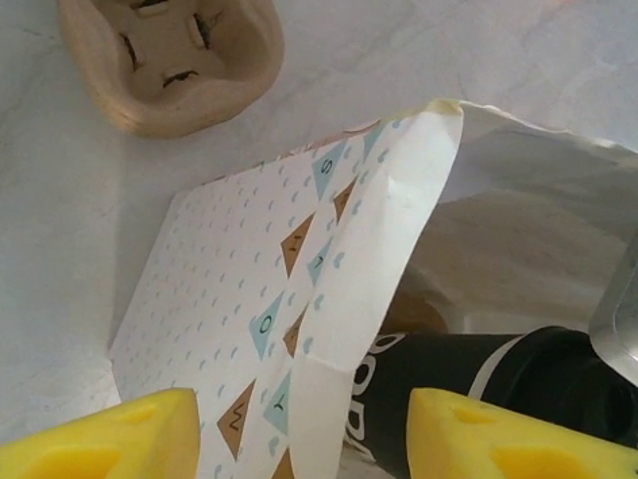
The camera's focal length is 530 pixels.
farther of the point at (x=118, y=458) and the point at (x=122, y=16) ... the point at (x=122, y=16)
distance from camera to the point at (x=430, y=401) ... 8.3 centimetres
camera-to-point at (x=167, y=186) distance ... 33.6 centimetres
